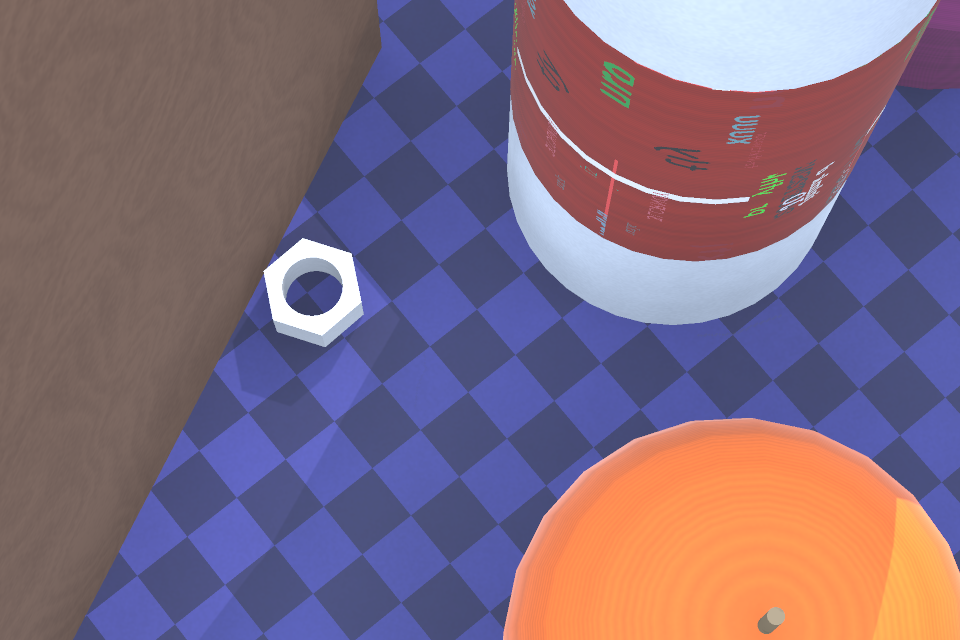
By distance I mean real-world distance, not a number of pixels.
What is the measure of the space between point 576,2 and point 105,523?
13.5 centimetres

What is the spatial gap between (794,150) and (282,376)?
0.120m

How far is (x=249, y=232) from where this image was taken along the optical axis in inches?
14.29

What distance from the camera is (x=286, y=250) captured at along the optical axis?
389 millimetres

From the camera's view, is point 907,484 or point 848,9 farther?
point 907,484

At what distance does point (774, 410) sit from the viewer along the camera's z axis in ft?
1.250

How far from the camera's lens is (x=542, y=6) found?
0.947 feet

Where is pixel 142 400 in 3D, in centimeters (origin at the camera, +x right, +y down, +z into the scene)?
(-5.5, 1.3, 34.3)

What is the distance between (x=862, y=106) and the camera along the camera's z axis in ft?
0.971

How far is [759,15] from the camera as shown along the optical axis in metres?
0.251

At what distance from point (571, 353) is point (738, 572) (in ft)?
0.285

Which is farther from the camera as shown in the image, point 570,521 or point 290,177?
point 290,177

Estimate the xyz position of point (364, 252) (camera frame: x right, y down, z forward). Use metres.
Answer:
(-0.021, -0.012, 0.389)

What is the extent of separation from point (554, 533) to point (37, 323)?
0.299 feet

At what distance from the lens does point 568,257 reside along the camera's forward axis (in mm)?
370

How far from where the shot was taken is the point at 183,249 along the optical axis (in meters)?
0.327

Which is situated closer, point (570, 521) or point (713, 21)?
point (713, 21)
